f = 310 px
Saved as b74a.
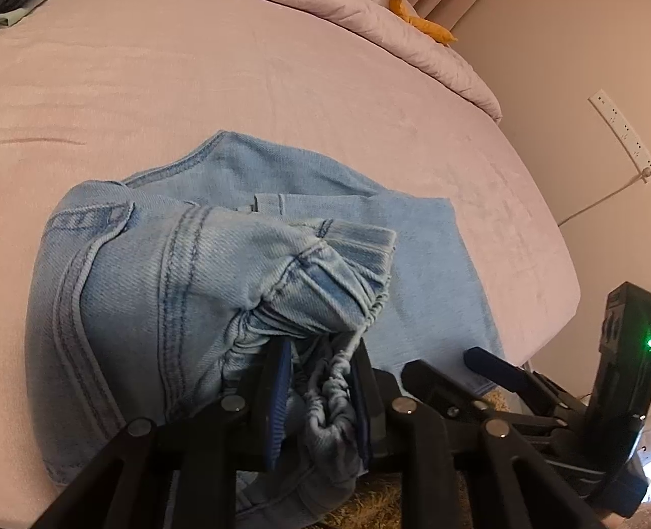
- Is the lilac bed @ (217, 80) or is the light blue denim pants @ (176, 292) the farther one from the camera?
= lilac bed
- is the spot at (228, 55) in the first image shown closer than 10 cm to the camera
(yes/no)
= no
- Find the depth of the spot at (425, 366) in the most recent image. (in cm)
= 14.4
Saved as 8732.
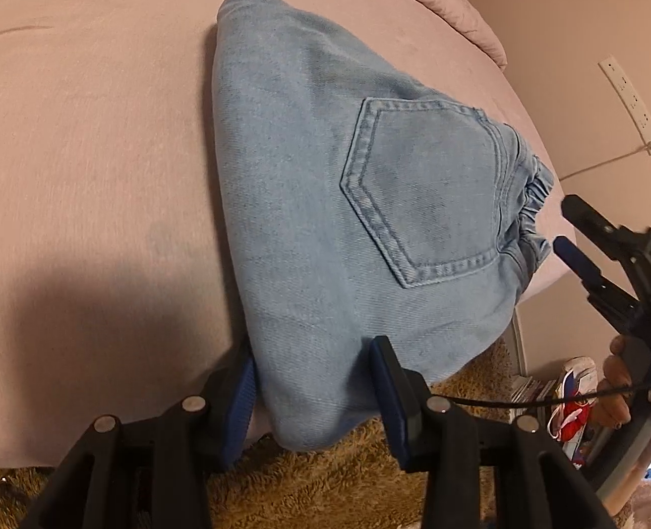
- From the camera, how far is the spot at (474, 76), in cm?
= 45.4
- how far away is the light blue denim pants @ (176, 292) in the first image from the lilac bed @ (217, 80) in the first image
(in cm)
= 23.5
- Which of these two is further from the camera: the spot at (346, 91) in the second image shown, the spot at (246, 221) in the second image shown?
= spot at (346, 91) in the second image shown
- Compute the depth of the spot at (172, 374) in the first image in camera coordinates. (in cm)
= 9.4
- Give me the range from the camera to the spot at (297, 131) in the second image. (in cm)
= 12.8
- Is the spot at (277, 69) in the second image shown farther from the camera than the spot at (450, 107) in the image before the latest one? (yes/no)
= no
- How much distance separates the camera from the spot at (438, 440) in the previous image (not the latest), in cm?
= 6.0
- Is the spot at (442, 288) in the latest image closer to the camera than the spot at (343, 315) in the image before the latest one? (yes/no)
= no
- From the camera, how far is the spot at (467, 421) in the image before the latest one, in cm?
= 11.1
